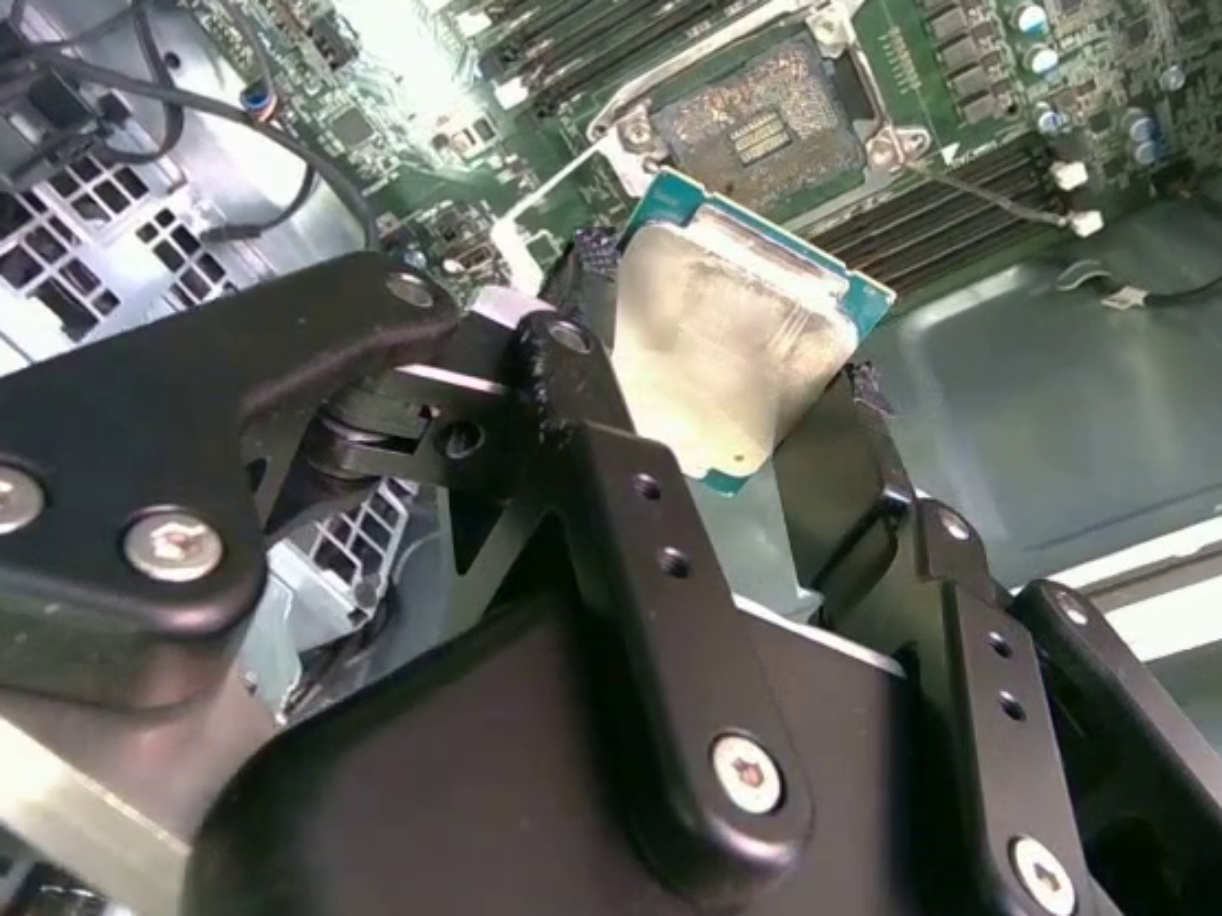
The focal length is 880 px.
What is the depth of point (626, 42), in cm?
28.3
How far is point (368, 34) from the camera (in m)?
0.284
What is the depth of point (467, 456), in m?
0.107
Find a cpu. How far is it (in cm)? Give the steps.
Position in the image: (727, 333)
Edges: (616, 283), (815, 396)
Apparent span = √((815 − 616)² + (396 − 283)²) = 229 px
Real span ≈ 4.0 cm
Distance from the camera = focal length × real span ÷ apparent span = 880 × 4.0 ÷ 229 = 15.4 cm
